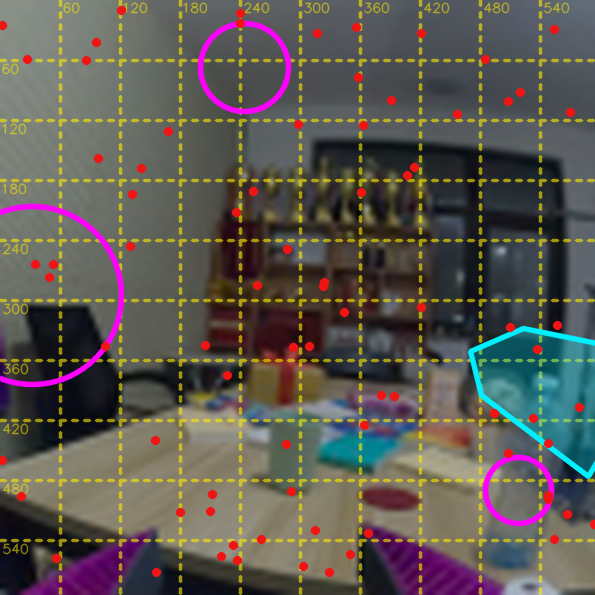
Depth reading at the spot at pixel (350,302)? 365cm
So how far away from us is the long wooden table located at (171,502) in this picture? 54cm
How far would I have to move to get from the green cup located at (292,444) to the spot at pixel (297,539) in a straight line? 16cm
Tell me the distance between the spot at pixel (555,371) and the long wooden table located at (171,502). 398cm
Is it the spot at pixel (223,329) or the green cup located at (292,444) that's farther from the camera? the spot at pixel (223,329)
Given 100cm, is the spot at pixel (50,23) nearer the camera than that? no
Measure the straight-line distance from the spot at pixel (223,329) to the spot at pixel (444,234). 211cm
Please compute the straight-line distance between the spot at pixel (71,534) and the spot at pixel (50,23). 232cm
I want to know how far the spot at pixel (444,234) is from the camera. 391cm
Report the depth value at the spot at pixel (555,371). 363cm
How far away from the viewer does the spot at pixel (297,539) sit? 48cm
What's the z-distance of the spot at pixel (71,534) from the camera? 46cm
